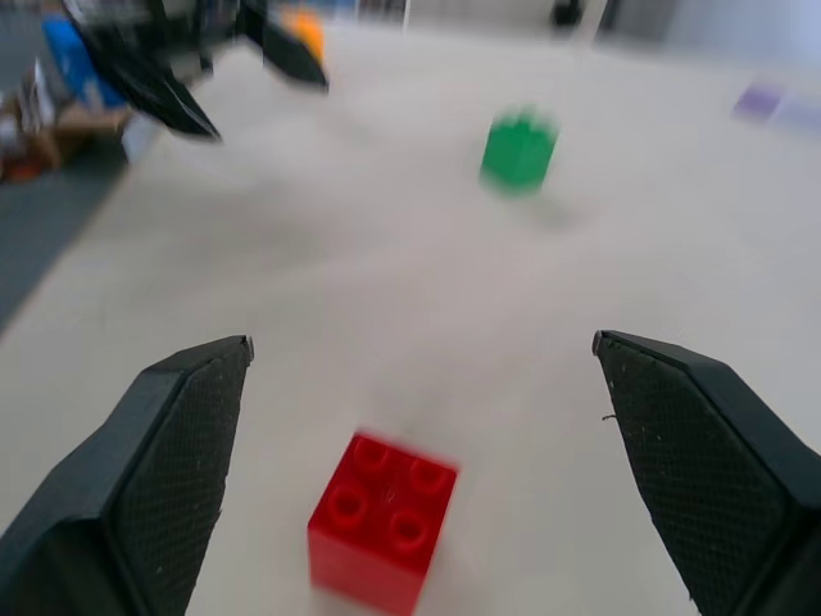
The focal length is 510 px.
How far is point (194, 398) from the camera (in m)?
0.07
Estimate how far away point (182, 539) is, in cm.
6.9
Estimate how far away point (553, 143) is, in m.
0.32
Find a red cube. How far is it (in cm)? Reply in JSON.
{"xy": [382, 519], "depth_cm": 13.1}
